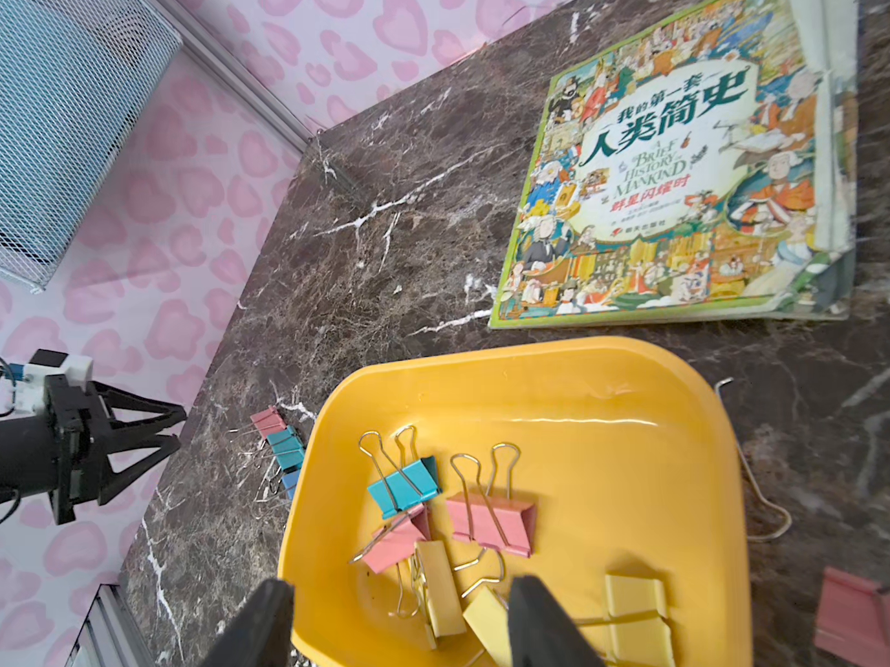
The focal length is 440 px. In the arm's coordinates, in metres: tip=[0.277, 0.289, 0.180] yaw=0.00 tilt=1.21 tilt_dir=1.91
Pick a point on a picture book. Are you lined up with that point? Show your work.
Picture book: at (689, 200)
Going straight down, the gripper lands at: (621, 645)
Offset right in the image ~ 0.095 m
Offset up in the image ~ 0.204 m
Image right, in the arm's axes = (cos(yaw), sin(yaw)) = (cos(0.00), sin(0.00)) = (1.000, 0.000)
Image up, in the arm's axes = (-sin(yaw), cos(yaw)) = (0.000, 1.000)
Move = offset right * image right + offset up * image up = 0.095 * (1.000, 0.000) + 0.204 * (0.000, 1.000) = (0.095, 0.204) m
Target = tip + move = (0.277, 0.289) + (0.095, 0.204) = (0.372, 0.493) m
Distance to move = sqrt(0.095**2 + 0.204**2) = 0.225 m
Lined up (within 0.02 m)? 0.225 >= 0.02, so no
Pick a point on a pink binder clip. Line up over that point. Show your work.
Pink binder clip: at (495, 523)
Going straight down, the gripper lands at: (621, 645)
Offset right in the image ~ -0.054 m
Offset up in the image ~ 0.057 m
Image right, in the arm's axes = (cos(yaw), sin(yaw)) = (cos(0.00), sin(0.00)) = (1.000, 0.000)
Image up, in the arm's axes = (-sin(yaw), cos(yaw)) = (0.000, 1.000)
Move = offset right * image right + offset up * image up = -0.054 * (1.000, 0.000) + 0.057 * (0.000, 1.000) = (-0.054, 0.057) m
Target = tip + move = (0.277, 0.289) + (-0.054, 0.057) = (0.223, 0.346) m
Distance to move = sqrt((-0.054)**2 + 0.057**2) = 0.079 m
Lined up before the move (within 0.02 m)? 0.079 >= 0.02, so no
